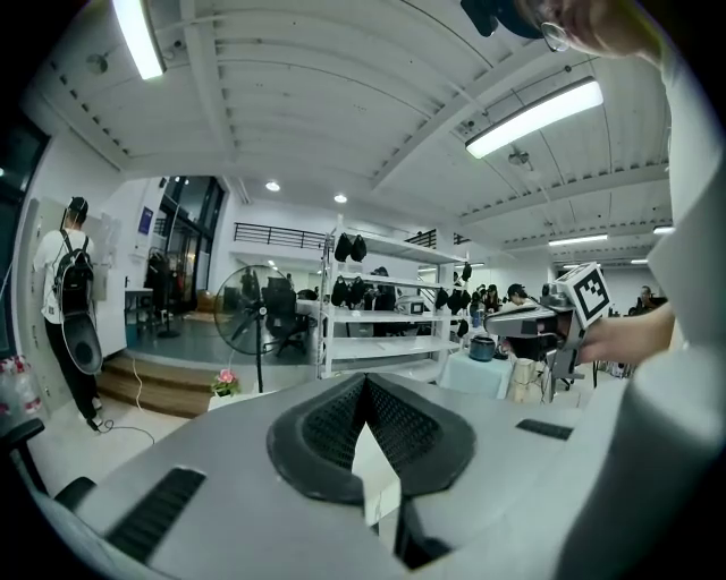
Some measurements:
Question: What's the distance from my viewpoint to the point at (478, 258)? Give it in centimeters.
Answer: About 536.8 cm.

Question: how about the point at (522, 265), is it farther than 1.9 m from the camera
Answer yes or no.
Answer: Yes.

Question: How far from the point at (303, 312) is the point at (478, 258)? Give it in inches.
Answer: About 231.6 in.

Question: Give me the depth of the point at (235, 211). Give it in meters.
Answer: About 5.010 m.

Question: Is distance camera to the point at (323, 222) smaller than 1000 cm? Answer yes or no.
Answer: Yes.

